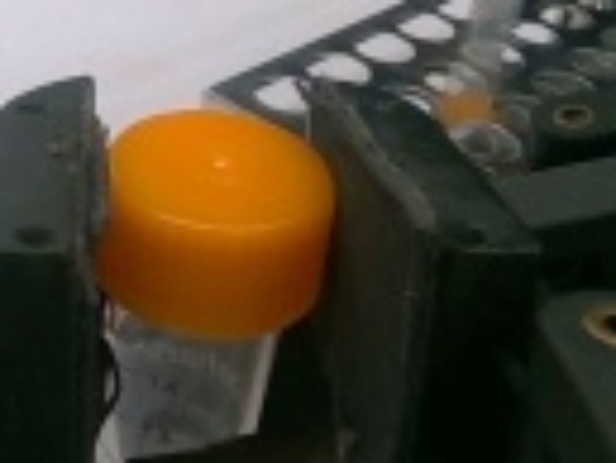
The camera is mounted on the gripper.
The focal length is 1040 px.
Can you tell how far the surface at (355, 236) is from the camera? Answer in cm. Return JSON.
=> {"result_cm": 9.4}
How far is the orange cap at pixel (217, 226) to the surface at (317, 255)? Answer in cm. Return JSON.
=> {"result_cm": 1.1}
